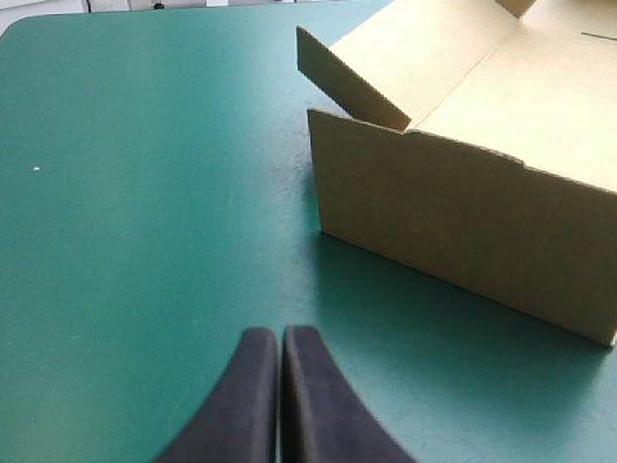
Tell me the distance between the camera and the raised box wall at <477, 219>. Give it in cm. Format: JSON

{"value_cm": 33.0}

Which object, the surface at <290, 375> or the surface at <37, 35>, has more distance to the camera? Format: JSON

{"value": "surface at <37, 35>"}

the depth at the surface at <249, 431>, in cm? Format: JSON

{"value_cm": 8.1}

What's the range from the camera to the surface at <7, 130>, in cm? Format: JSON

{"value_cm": 49.2}

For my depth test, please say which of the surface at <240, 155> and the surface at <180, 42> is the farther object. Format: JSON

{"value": "surface at <180, 42>"}

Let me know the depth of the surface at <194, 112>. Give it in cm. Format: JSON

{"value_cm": 51.8}

